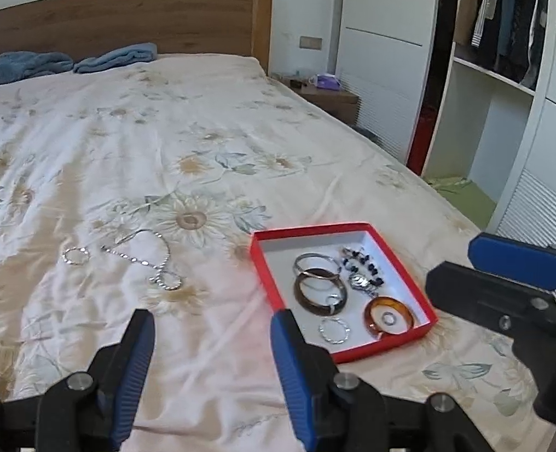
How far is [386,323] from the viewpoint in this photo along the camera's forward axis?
0.431 meters

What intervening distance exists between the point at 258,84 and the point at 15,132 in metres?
1.012

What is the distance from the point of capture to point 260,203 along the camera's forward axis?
1.936 ft

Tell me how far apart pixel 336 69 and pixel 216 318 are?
214.0cm

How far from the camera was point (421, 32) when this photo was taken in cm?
138.0

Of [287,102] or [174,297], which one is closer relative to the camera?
[174,297]

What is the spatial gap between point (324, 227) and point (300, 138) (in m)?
0.450

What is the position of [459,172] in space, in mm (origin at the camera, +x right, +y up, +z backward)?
(1130, 317, -1833)

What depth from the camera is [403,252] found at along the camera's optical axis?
0.537m

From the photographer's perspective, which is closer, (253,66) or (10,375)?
(10,375)

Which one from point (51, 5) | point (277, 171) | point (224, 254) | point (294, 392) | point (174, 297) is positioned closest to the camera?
point (294, 392)

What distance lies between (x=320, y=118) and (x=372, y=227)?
2.042 ft

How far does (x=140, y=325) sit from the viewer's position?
10.4 centimetres

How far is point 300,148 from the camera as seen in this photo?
33.03 inches

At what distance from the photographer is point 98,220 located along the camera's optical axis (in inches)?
19.66

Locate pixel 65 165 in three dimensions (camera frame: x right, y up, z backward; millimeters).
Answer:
(-435, 129, -587)

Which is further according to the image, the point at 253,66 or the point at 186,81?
the point at 253,66

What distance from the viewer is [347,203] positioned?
62.6 centimetres

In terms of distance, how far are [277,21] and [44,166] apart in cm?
176.3

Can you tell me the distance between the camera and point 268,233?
478mm

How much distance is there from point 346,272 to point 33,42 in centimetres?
187.0

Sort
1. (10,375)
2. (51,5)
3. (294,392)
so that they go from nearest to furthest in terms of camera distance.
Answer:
1. (294,392)
2. (10,375)
3. (51,5)

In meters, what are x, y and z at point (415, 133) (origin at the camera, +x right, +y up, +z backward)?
(0.743, 0.479, -1.635)
